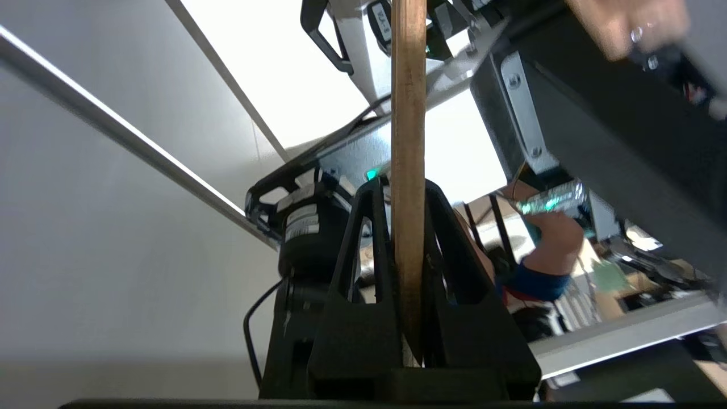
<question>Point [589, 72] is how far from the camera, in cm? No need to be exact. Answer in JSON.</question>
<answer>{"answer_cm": 24}</answer>
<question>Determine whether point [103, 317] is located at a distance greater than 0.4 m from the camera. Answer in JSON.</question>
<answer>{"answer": false}</answer>
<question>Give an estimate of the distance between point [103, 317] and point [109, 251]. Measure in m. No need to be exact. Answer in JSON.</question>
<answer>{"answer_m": 0.06}</answer>
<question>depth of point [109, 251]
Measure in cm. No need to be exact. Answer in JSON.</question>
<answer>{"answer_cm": 32}</answer>
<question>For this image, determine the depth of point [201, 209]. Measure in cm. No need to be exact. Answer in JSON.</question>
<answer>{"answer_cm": 49}</answer>
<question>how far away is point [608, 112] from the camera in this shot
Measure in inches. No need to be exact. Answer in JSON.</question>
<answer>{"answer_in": 9}</answer>
